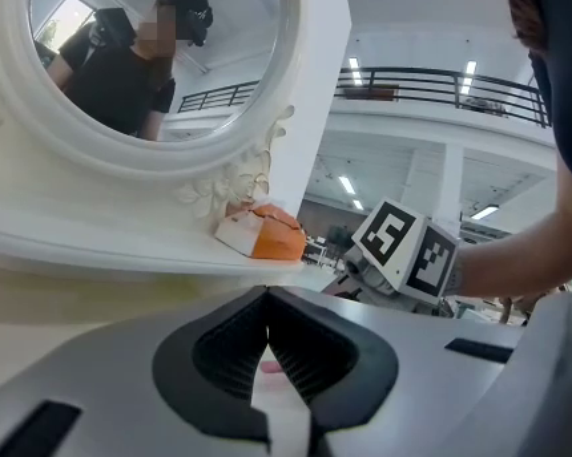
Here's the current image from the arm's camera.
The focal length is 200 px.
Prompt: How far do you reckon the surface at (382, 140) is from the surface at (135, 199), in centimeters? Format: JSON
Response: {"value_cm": 304}

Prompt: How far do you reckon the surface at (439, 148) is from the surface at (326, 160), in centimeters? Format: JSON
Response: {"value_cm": 250}

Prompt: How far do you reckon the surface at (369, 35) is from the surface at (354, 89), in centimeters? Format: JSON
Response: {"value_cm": 156}

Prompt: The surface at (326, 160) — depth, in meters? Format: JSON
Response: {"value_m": 4.31}

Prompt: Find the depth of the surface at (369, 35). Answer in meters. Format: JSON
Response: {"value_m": 2.72}

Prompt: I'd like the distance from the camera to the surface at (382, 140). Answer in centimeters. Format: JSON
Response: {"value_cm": 254}

